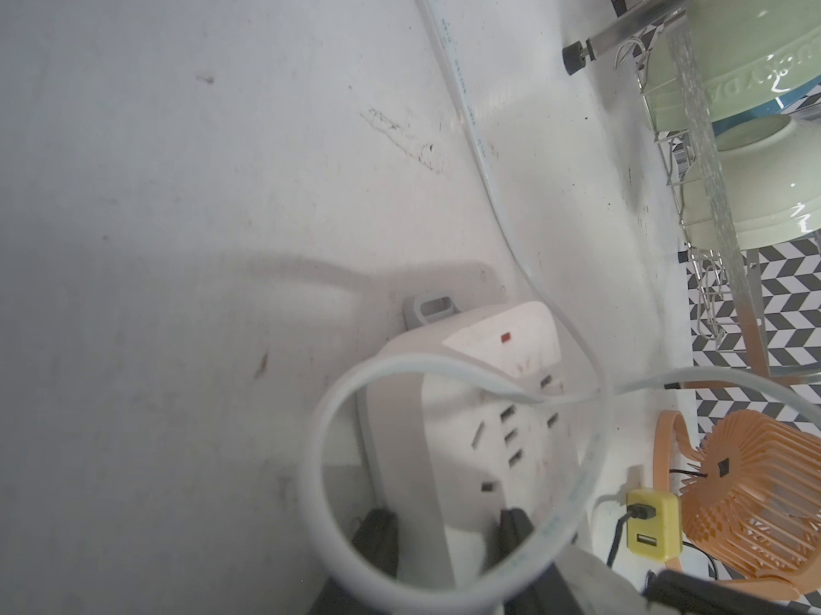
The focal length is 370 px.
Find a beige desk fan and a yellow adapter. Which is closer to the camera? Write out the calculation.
Beige desk fan: pixel (774, 507), depth ≈ 29.0 cm
Yellow adapter: pixel (654, 536), depth ≈ 25.9 cm
Comparison: 25.9 < 29.0
Closer: yellow adapter
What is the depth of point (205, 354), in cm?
7.5
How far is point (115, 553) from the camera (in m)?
0.063
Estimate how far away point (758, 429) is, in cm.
33.0
